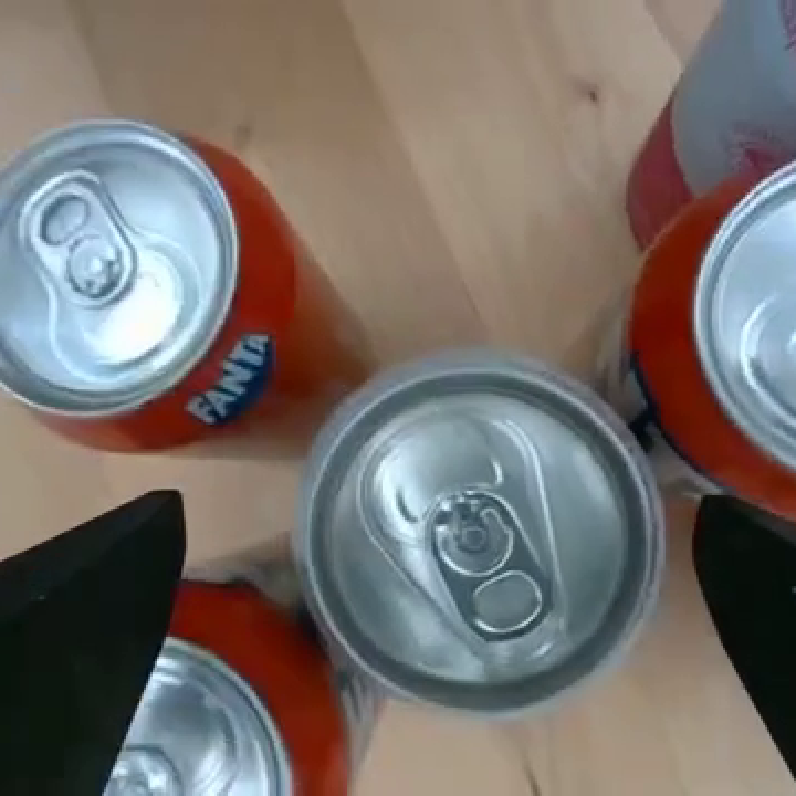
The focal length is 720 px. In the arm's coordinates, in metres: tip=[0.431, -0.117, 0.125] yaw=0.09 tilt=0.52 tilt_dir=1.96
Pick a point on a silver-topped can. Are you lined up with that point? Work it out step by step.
Silver-topped can: pixel (483, 531)
Spot straight below the gripper: (420, 530)
Gap right in the image ~ 0.010 m
Gap up in the image ~ 0.000 m
Image right, in the arm's axes = (cos(yaw), sin(yaw)) = (cos(0.09), sin(0.09)) = (0.996, 0.090)
Image up, in the arm's axes = (-sin(yaw), cos(yaw)) = (-0.090, 0.996)
Move = gap right * image right + gap up * image up = 0.010 * (0.996, 0.090) + 0.000 * (-0.090, 0.996) = (0.010, 0.001) m
New position = tip + move = (0.431, -0.117) + (0.010, 0.001) = (0.441, -0.116) m
Length of the move = sqrt(0.010**2 + 0.001**2) = 0.010 m
Lined up (within 0.02 m)? 0.010 < 0.02, so yes
